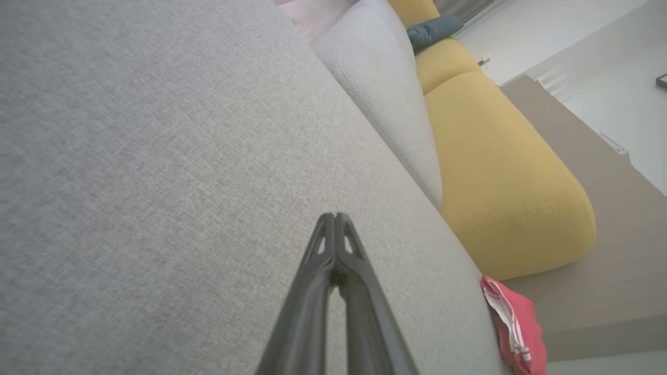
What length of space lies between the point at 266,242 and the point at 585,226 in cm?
87.4

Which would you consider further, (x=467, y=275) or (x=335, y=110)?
(x=467, y=275)

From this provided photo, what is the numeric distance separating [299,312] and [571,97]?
2.245m

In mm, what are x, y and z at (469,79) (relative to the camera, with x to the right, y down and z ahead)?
(725, -632, 1327)

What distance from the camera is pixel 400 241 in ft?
0.996

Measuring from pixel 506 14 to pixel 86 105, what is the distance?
131.92 inches

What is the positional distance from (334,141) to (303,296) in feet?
0.769

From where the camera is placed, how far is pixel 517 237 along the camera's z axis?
699 millimetres

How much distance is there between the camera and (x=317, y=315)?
0.210ft

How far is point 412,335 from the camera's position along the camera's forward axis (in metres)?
0.250

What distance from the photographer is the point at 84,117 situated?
0.119 meters

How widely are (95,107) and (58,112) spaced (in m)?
0.016

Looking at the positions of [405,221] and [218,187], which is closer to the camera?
[218,187]

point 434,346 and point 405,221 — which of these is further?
point 405,221

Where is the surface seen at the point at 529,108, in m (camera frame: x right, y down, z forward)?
(1.073, -0.494, 1.350)

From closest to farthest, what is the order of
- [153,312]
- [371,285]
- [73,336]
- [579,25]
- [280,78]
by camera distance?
[371,285] → [73,336] → [153,312] → [280,78] → [579,25]

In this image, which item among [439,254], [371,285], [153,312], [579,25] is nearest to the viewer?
[371,285]

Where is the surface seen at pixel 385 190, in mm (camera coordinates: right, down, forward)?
(69, -10, 332)

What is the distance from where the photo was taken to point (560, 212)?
2.095 ft

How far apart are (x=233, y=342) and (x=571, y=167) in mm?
1307

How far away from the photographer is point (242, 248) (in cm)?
15.5

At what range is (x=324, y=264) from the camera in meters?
0.076

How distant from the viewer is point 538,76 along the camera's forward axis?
5.145ft
